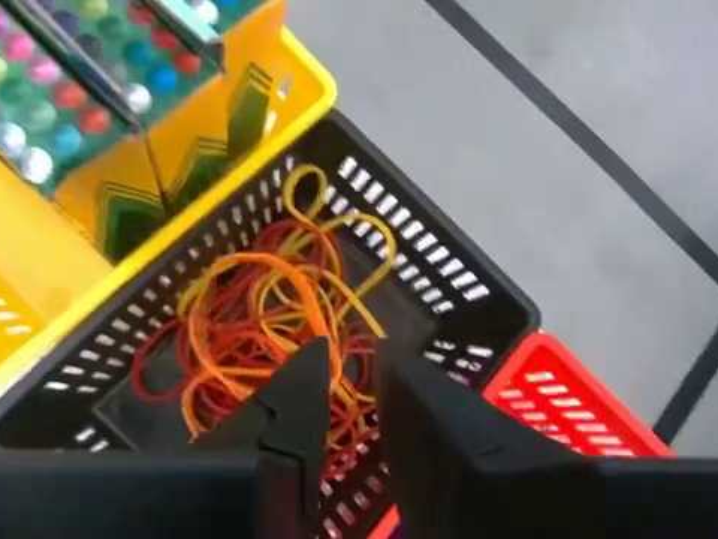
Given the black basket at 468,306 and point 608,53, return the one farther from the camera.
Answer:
point 608,53
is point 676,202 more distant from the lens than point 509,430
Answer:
yep
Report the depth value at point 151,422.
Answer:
187 mm
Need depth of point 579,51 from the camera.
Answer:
1519 mm
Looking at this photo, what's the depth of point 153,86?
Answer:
111 mm
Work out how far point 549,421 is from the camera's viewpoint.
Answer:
210 mm
